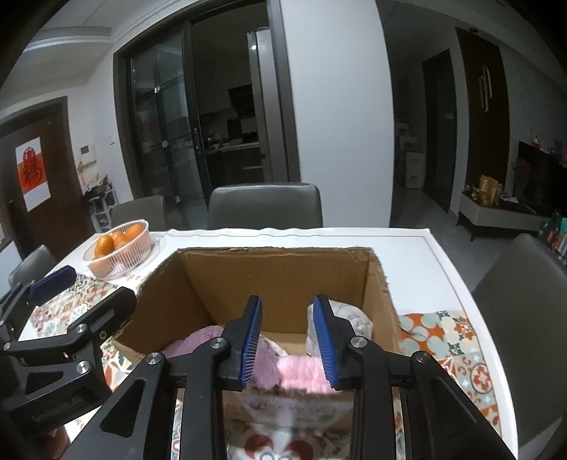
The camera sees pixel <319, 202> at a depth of 59.3 cm.
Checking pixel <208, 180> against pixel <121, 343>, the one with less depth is pixel <121, 343>.
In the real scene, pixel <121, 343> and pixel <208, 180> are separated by 160.9 cm, point to point.
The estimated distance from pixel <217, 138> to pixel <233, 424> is 400.2 cm.
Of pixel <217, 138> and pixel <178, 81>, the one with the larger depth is pixel <217, 138>.
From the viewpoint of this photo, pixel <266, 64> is 110.8 cm away.
